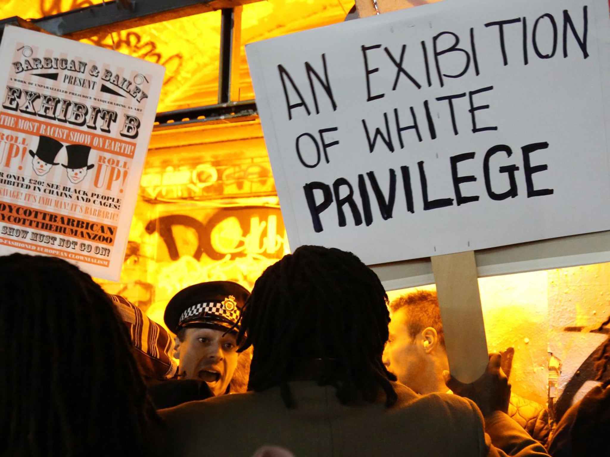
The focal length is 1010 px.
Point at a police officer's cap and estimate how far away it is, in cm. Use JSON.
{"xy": [206, 306], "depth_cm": 274.2}
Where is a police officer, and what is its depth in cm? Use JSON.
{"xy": [202, 340], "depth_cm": 276.7}
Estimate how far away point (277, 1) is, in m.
3.328
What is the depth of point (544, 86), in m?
2.168
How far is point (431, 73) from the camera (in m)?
2.243
